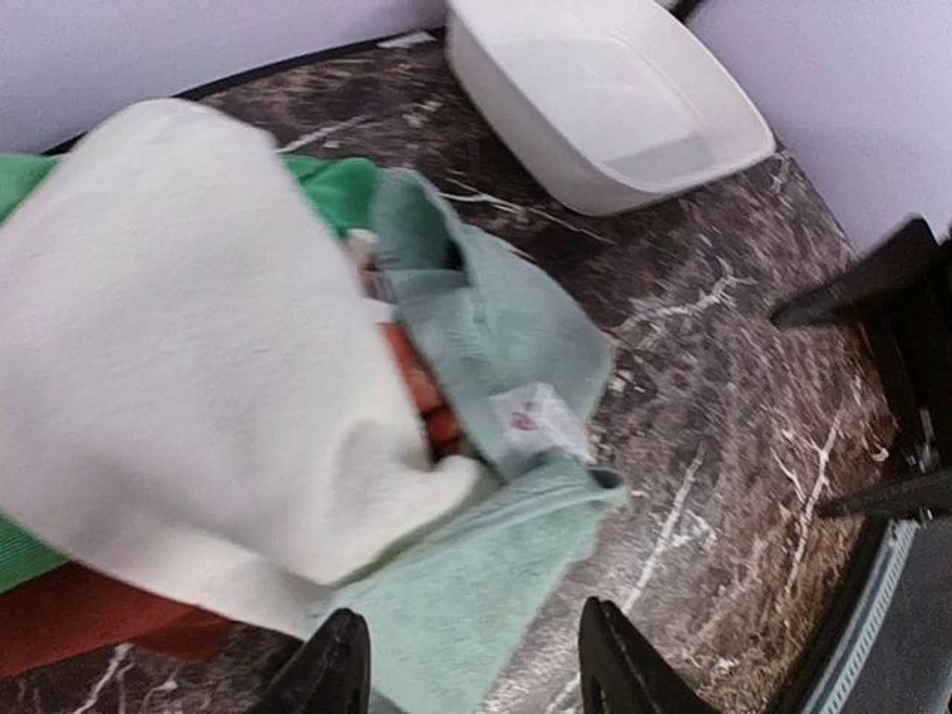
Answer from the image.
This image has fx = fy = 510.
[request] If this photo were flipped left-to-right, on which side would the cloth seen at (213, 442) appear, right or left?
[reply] right
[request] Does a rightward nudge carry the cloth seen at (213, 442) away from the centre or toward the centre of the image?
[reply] toward the centre
